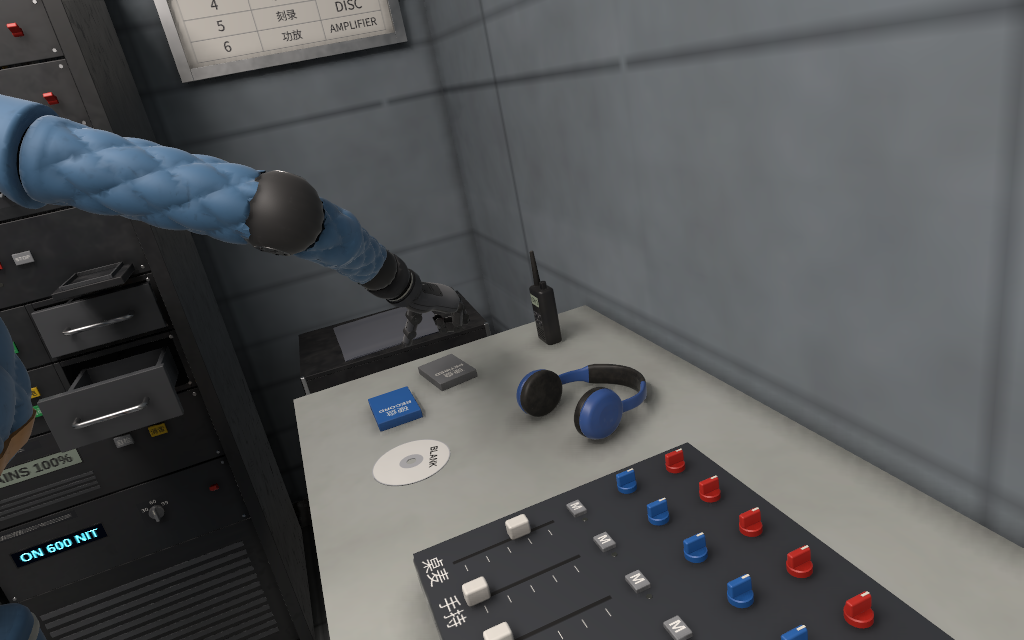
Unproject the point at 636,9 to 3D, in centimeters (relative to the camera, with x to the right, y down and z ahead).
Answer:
(18.2, -45.3, 96.4)

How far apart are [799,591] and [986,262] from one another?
335 millimetres

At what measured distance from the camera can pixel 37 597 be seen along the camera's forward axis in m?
1.466

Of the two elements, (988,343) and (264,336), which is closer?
(988,343)

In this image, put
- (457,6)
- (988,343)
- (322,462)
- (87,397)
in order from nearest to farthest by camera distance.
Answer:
(988,343) → (322,462) → (87,397) → (457,6)

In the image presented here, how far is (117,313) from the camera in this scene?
4.431 feet

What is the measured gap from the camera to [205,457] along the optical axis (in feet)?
4.966

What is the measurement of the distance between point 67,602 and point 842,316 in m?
1.691

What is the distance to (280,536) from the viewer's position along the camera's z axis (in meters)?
1.724

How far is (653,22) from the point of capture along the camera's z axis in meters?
0.936

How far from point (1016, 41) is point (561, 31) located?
2.651 feet

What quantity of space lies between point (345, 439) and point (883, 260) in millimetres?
825

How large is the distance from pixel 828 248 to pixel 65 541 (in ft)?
5.305

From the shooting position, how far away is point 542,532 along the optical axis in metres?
0.715

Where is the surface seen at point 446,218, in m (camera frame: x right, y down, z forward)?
(-0.211, -0.326, 2.127)

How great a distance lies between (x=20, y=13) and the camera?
3.877 feet

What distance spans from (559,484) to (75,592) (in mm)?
1281

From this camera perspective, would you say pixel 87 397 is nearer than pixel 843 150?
No

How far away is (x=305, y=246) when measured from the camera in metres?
0.740

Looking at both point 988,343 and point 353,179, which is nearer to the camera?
point 988,343

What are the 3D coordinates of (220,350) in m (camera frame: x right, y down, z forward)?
(-0.756, 0.079, 1.715)

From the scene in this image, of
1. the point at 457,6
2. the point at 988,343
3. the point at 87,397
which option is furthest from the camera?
the point at 457,6

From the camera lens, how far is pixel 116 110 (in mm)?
1359
